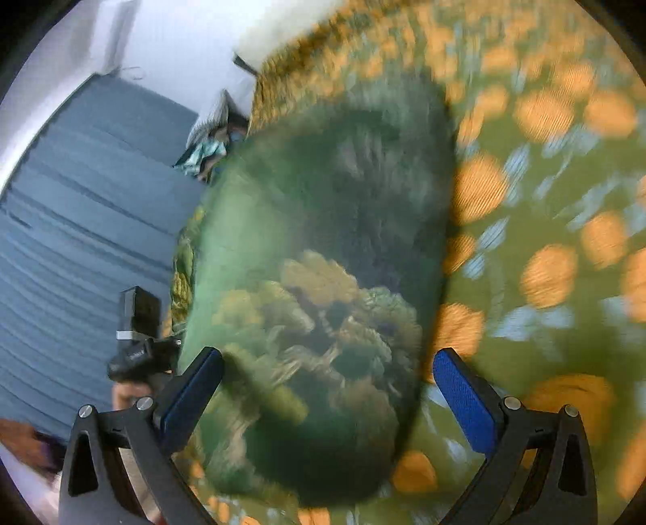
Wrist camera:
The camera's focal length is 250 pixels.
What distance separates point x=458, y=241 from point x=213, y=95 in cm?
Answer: 207.3 cm.
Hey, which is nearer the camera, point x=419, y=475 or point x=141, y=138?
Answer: Point x=419, y=475.
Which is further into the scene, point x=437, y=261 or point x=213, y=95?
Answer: Point x=213, y=95.
